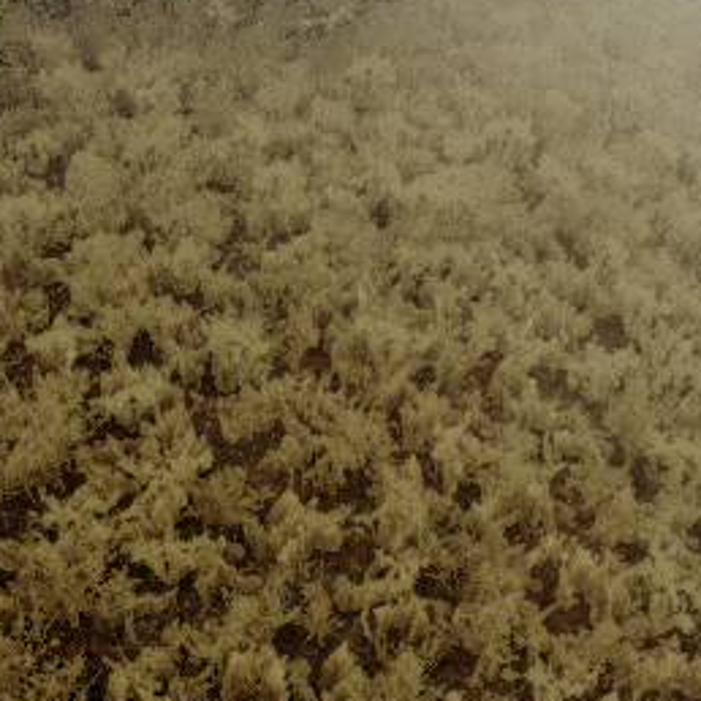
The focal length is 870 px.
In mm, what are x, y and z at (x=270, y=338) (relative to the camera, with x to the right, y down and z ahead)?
(-568, -147, 6914)

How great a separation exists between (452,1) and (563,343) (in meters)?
6.42

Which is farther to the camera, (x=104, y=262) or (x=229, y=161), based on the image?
(x=229, y=161)

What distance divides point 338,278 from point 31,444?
2.63 metres

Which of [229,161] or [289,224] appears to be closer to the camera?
[289,224]

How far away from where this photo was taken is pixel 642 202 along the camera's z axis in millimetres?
9077

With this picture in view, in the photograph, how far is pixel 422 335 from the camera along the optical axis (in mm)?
7019

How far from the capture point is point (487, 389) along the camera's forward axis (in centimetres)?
717

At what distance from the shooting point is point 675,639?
5392 millimetres

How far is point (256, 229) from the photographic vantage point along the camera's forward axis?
26.9ft

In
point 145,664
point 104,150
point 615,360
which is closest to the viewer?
point 145,664

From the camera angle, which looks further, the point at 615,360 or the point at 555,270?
the point at 555,270

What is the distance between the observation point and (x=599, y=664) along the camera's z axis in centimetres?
546

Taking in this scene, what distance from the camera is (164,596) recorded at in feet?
18.4

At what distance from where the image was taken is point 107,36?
1006 cm

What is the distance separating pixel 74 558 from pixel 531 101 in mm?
7133

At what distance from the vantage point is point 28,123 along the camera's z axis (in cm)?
896

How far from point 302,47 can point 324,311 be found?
4.76 metres

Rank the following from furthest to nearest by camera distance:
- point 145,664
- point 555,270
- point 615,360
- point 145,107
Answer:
1. point 145,107
2. point 555,270
3. point 615,360
4. point 145,664

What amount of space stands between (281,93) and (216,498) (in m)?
4.69

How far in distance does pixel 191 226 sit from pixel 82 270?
0.90 metres

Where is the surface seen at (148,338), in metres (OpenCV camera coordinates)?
(-1.52, -0.17, 7.28)

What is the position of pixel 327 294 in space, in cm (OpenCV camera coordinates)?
(-16, -51, 743)
